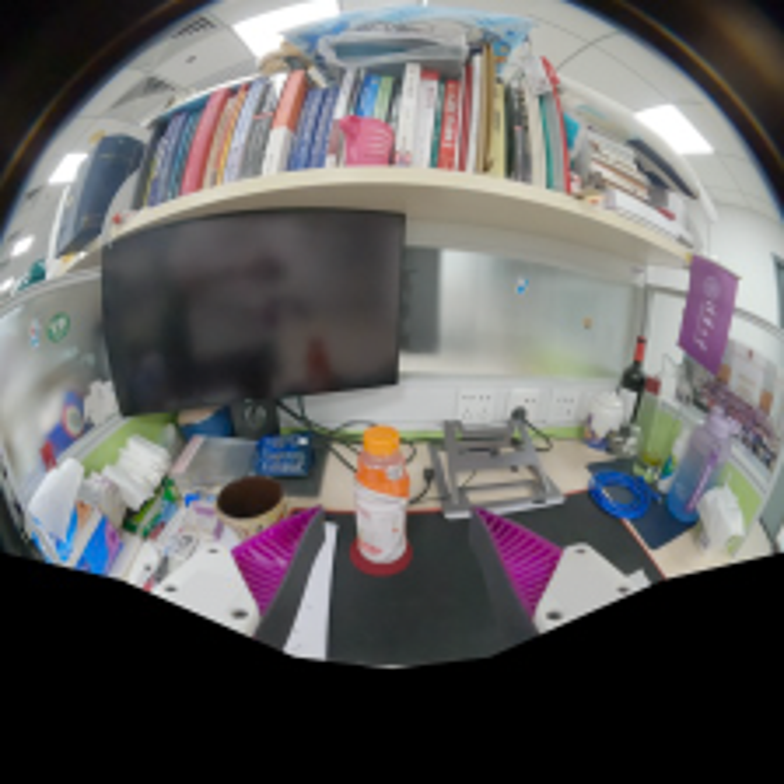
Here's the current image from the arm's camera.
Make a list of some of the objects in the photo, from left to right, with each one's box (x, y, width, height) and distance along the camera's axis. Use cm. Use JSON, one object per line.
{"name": "black computer monitor", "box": [102, 210, 304, 206], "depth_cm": 41.8}
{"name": "brown cup", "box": [217, 476, 70, 63], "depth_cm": 37.1}
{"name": "red round coaster", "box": [350, 539, 63, 39], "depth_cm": 36.6}
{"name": "blue cable coil", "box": [588, 472, 66, 46], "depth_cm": 45.3}
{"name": "dark wine bottle", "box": [620, 336, 28, 88], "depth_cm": 58.2}

